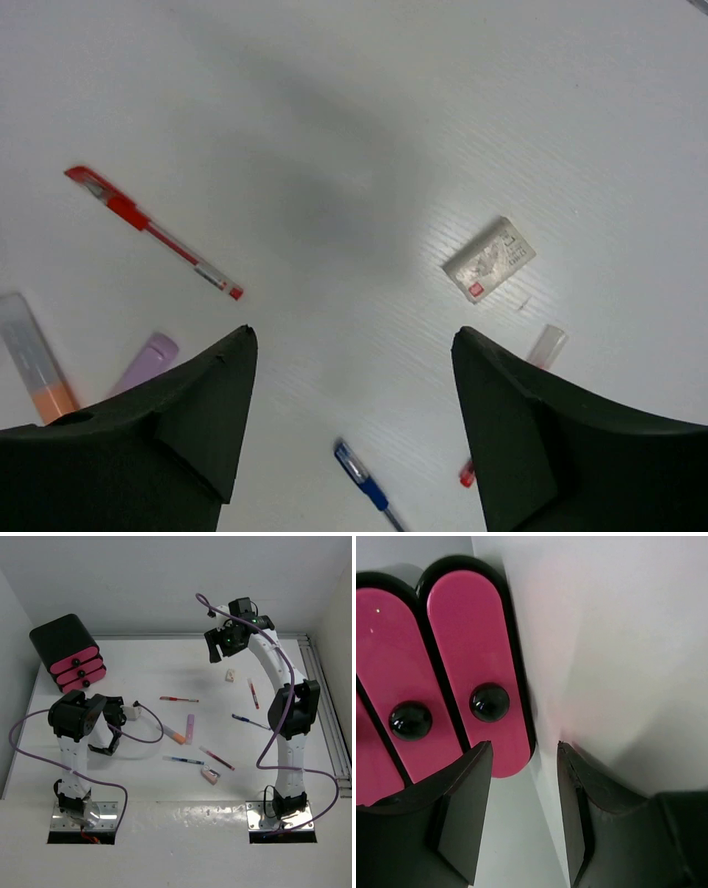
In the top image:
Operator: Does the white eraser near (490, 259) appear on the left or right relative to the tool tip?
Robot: right
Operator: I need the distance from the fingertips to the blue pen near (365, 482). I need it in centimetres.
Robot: about 24.2 cm
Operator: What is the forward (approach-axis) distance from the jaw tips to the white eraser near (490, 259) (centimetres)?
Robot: about 11.6 cm
